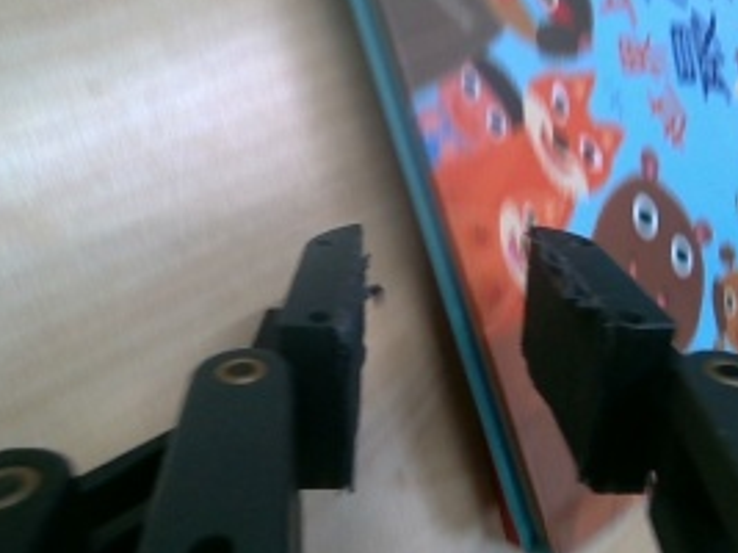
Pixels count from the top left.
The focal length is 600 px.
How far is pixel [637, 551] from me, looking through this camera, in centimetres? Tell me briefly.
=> The camera is separated from pixel [637, 551] by 15.6 cm.
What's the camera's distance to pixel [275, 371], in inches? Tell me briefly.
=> In camera coordinates, pixel [275, 371] has a depth of 2.8 in.
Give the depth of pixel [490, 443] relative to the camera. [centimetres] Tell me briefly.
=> The camera sees pixel [490, 443] at a depth of 13.0 cm.
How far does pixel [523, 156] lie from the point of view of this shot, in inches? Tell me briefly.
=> From the viewpoint of this photo, pixel [523, 156] is 5.5 in away.
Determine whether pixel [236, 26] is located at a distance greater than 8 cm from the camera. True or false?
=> true
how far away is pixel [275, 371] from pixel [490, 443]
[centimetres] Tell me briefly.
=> Straight-line distance, pixel [490, 443] to pixel [275, 371]: 7.5 cm.
